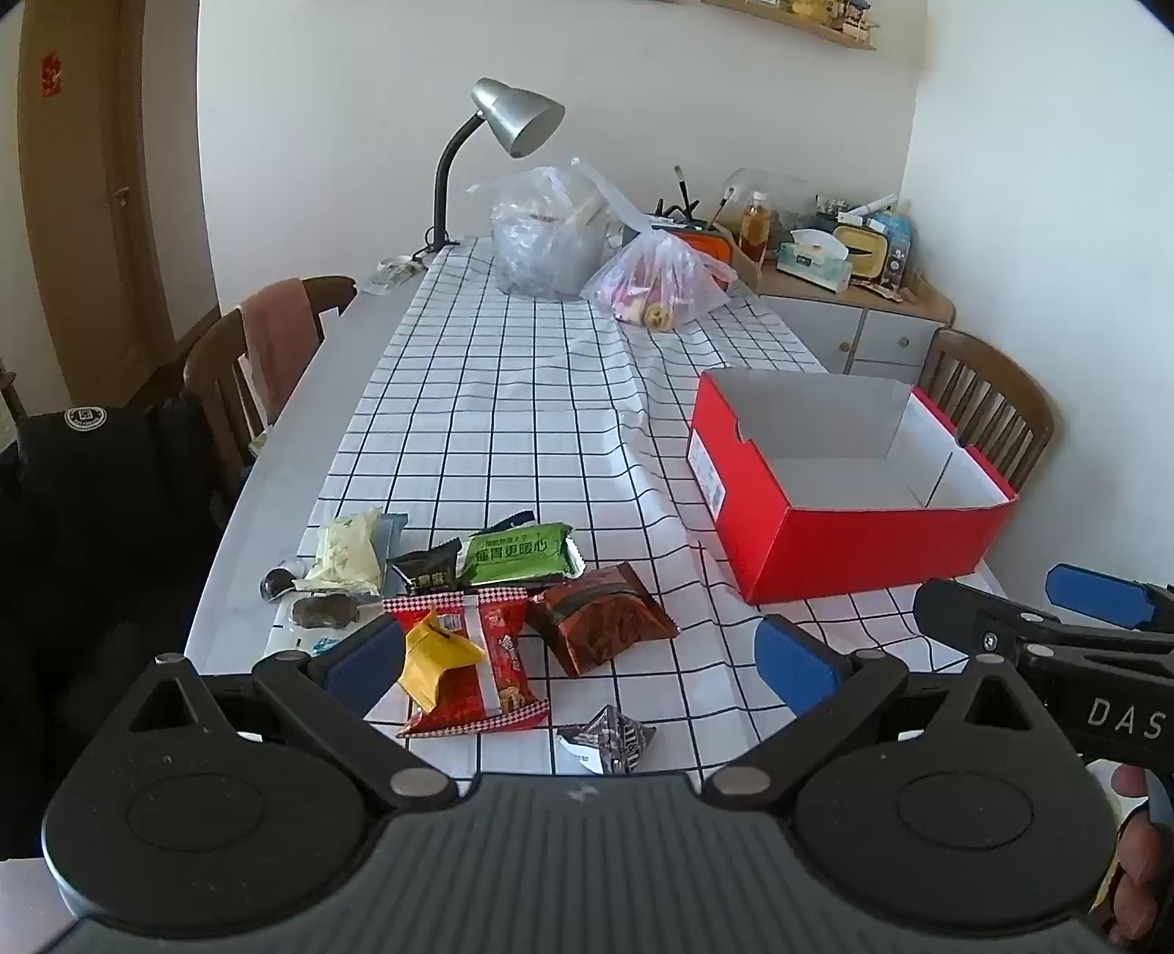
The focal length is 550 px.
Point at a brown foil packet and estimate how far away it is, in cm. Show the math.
Pixel: (588, 617)
Edges: (544, 639), (651, 595)
Size in the image = √((651 - 544)² + (639 - 595)²) = 116 px
Actual size ≈ 8.1 cm
Depth = focal length × actual size / size in the image = 550 × 8.1 / 116 = 38.4 cm
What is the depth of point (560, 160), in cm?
111.1
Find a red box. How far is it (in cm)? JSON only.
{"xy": [833, 481], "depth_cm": 57.6}
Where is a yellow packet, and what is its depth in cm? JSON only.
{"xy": [434, 650], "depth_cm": 31.4}
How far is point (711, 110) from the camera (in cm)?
106.4
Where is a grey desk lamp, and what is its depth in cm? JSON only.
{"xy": [519, 117], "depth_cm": 79.8}
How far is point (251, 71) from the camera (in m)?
0.81
